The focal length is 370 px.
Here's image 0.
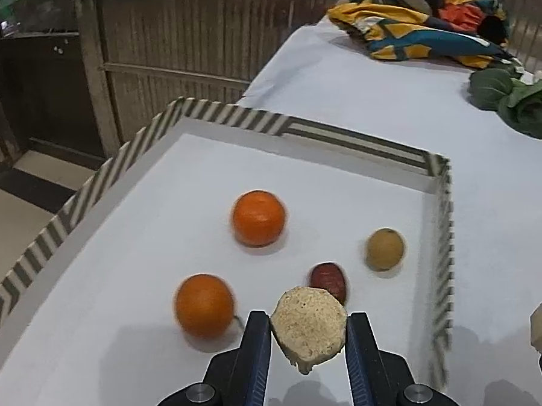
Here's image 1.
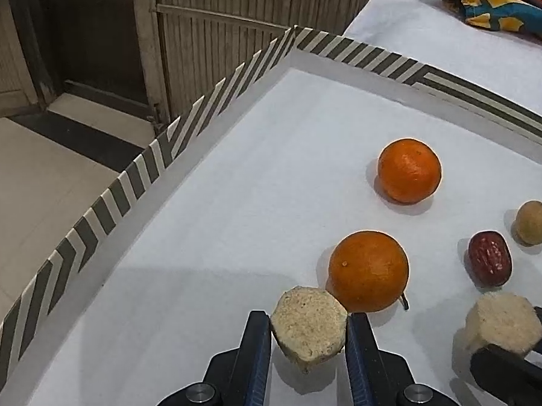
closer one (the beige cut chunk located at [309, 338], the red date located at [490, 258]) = the beige cut chunk
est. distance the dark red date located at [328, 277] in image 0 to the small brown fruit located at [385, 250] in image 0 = 0.041 m
